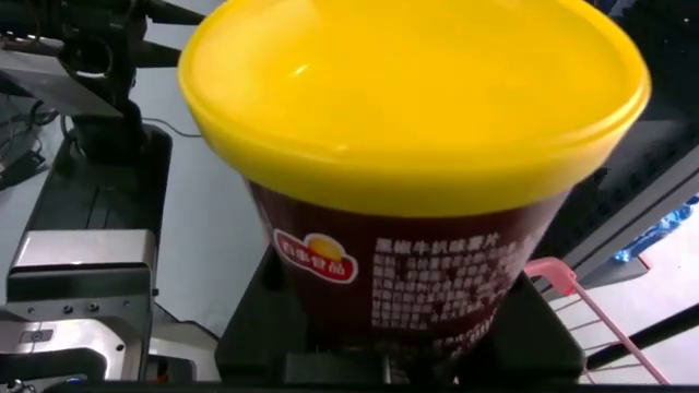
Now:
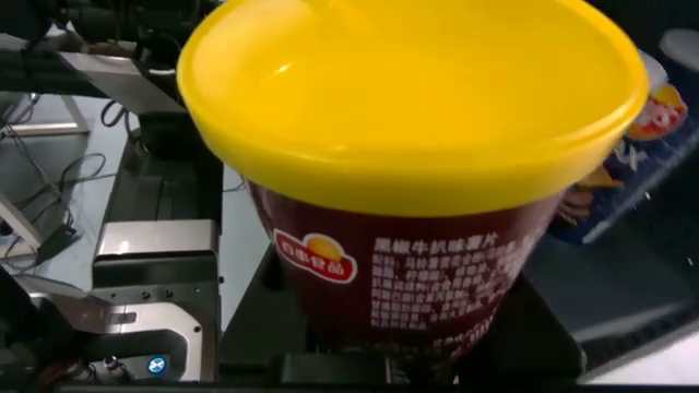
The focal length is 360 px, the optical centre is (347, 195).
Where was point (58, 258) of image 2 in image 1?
[24, 185]
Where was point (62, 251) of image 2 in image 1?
[29, 179]
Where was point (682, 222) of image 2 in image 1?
[677, 55]
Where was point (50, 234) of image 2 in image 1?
[17, 161]
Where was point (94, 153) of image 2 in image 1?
hidden
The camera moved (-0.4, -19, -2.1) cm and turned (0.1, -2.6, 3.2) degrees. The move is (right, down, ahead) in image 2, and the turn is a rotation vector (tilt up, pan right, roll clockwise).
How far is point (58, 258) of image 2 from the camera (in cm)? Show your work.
In image 1: (24, 185)
Lens distortion: small
Without the rotation = (24, 185) rotated by (-0.1, 2.6, -3.2) degrees = (52, 203)
Shift in y = 203 - 258 = -55 px
Pixels from centre = 203 - 195 = 8 px
Depth = (focal length × move down - pixels from centre × move ahead) / shift = (360 × (-19) - 8 × (-2.1)) / (-55) = (-6840 - (-16.8)) / (-55) = -6823.2 / (-55) = 124.1 cm
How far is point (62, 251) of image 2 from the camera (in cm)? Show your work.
In image 1: (29, 179)
Lens distortion: small
Without the rotation = (29, 179) rotated by (-0.1, 2.6, -3.2) degrees = (57, 197)
Shift in y = 197 - 251 = -54 px
Pixels from centre = 197 - 195 = 2 px
Depth = (focal length × move down - pixels from centre × move ahead) / shift = (360 × (-19) - 2 × (-2.1)) / (-54) = (-6840 - (-4.2)) / (-54) = -6835.8 / (-54) = 126.6 cm
